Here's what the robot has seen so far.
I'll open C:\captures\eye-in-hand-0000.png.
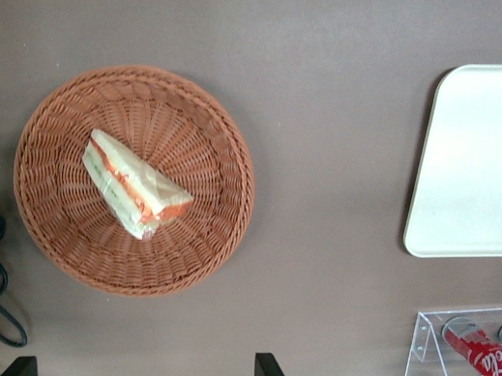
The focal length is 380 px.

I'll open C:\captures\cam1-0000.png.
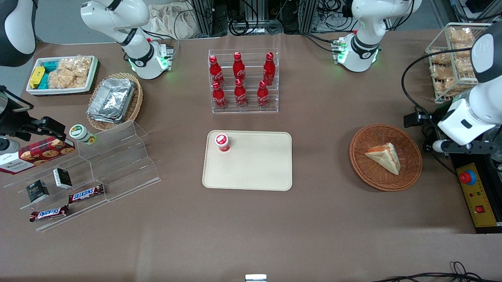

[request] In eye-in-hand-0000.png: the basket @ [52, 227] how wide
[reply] 29.3 cm
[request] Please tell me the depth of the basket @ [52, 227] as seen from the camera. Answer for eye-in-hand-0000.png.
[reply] 48.9 cm
